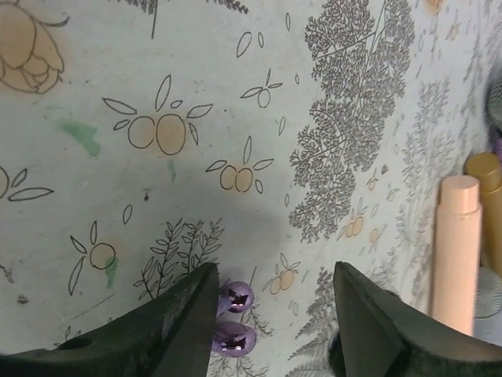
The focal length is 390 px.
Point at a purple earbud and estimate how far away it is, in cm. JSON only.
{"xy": [235, 339], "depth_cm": 15.6}
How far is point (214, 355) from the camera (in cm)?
16.8
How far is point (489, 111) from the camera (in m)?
0.322
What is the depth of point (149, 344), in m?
0.076
